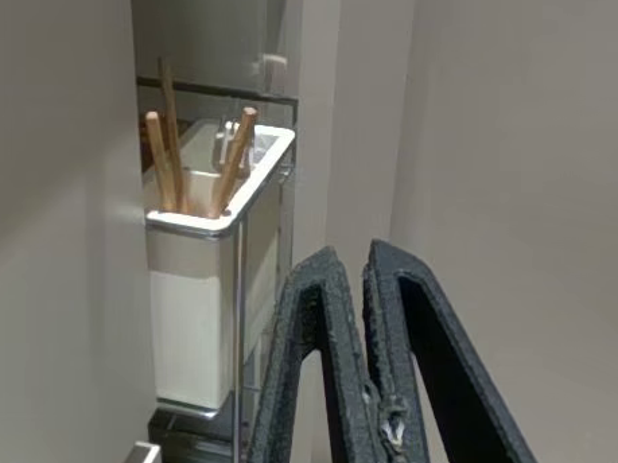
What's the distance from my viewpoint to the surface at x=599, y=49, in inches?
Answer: Somewhere near 30.0 inches.
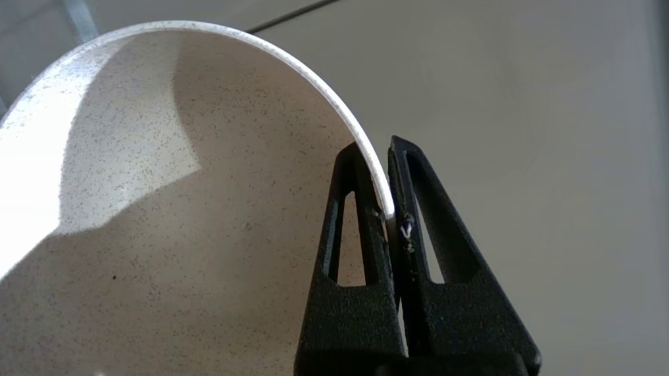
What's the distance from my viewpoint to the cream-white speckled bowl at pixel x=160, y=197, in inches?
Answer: Somewhere near 7.2 inches.
